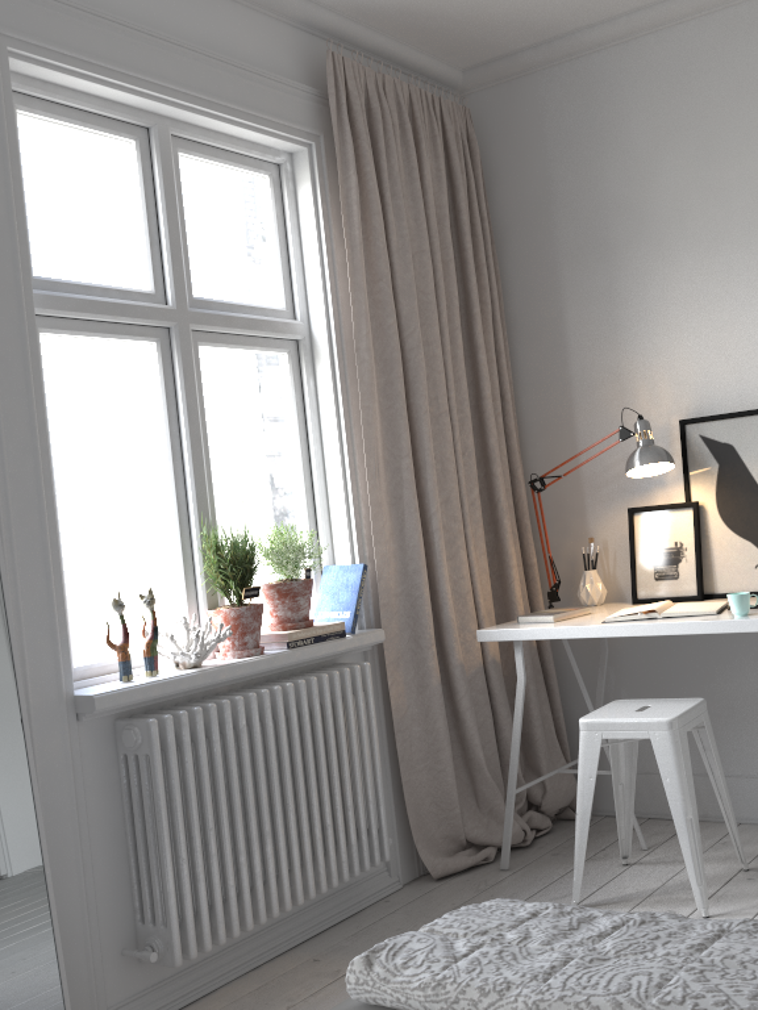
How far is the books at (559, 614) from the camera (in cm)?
381.8
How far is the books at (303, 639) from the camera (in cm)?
342.2
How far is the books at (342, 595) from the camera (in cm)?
358.9
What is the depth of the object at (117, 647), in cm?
290.4
